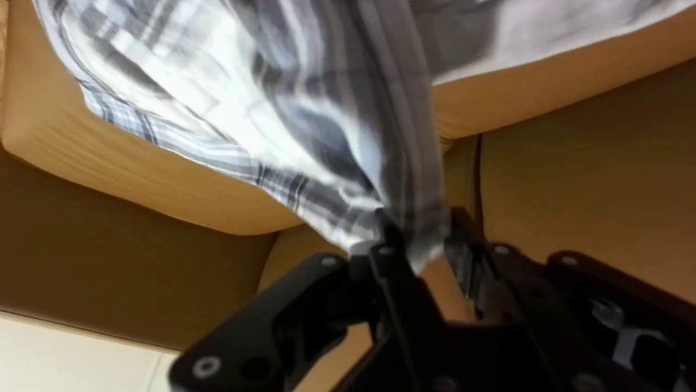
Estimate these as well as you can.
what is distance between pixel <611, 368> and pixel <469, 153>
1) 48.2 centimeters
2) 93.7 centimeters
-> 1
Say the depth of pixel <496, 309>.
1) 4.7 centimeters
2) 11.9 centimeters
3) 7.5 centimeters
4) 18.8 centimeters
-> 2
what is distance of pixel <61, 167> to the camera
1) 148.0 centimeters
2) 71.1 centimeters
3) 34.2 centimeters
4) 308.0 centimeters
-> 2
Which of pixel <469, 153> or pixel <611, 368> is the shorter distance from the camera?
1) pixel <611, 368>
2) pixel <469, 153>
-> 1
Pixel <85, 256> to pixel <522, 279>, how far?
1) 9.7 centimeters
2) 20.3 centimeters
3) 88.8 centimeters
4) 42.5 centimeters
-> 3
